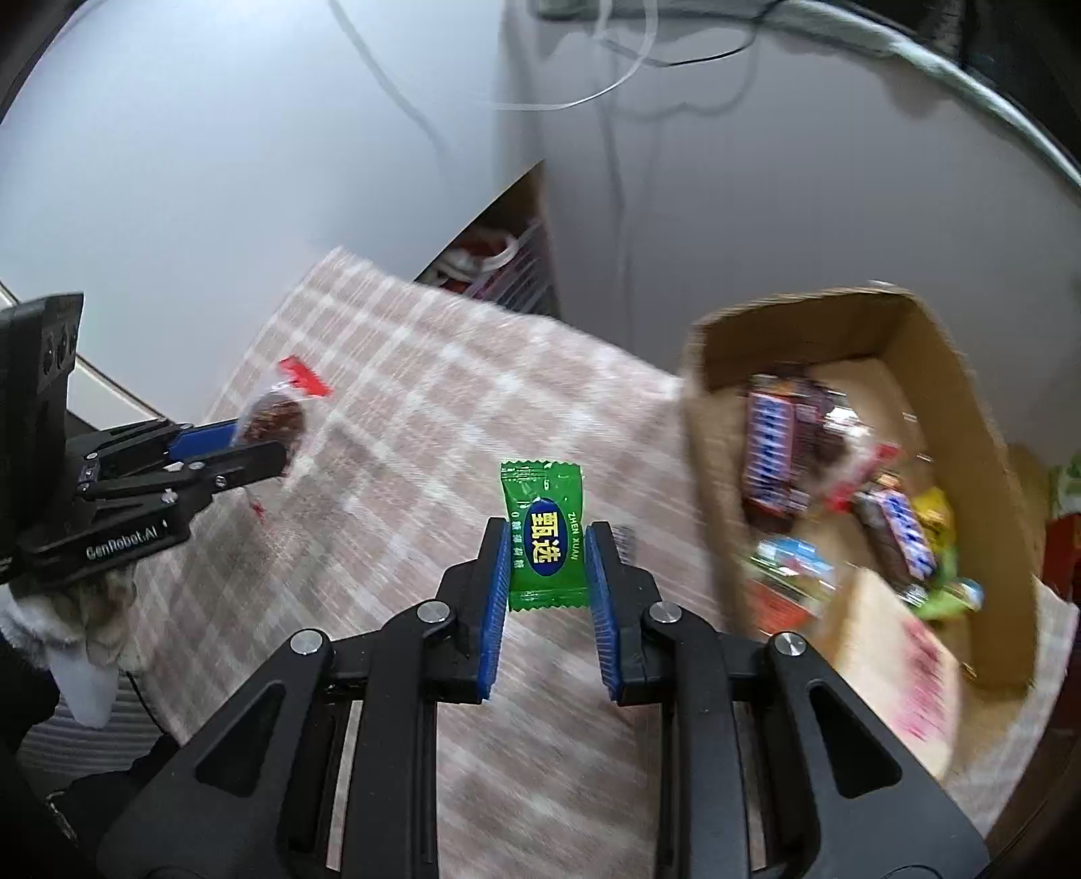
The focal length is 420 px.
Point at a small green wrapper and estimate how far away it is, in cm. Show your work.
Pixel: (542, 492)
Edge pixels: (540, 461), (548, 606)
Apparent size = sqrt((548 - 540)^2 + (606 - 461)^2) = 145 px
Physical size: about 4.3 cm
Depth = focal length * physical size / apparent size = 420 * 4.3 / 145 = 12.5 cm
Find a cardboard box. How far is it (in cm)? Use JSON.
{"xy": [876, 346], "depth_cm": 20.2}
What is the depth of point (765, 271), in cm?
52.1
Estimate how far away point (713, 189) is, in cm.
46.1
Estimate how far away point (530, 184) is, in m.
0.626
